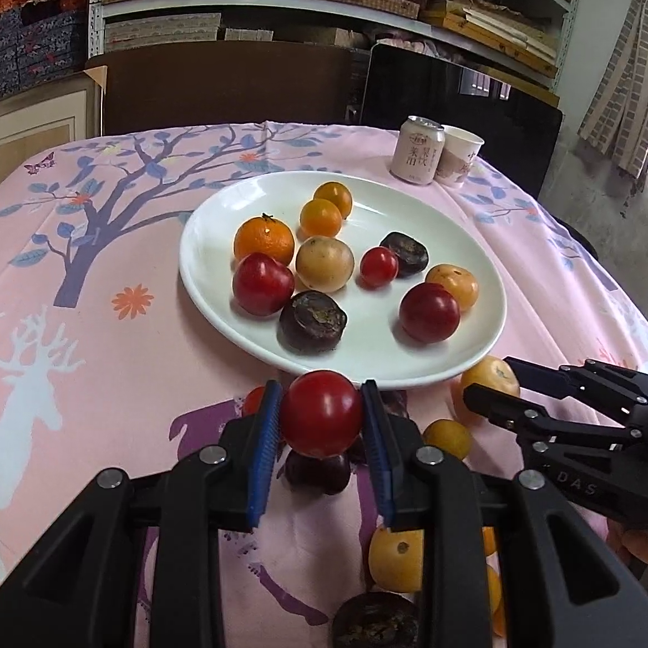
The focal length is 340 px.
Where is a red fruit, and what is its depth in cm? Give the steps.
Pixel: (428, 310)
Edges: (407, 292), (450, 334)
Size in pixels = sqrt((450 - 407)**2 + (334 - 292)**2) = 60 px
True size ~ 4.0 cm
Distance = focal length * true size / size in pixels = 340 * 4.0 / 60 = 22.7 cm
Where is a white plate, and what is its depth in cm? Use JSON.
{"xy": [369, 351], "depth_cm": 21.9}
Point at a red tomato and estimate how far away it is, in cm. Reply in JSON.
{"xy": [319, 418], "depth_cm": 10.0}
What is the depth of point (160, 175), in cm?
36.5
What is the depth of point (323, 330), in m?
0.199
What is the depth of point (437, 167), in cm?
47.0
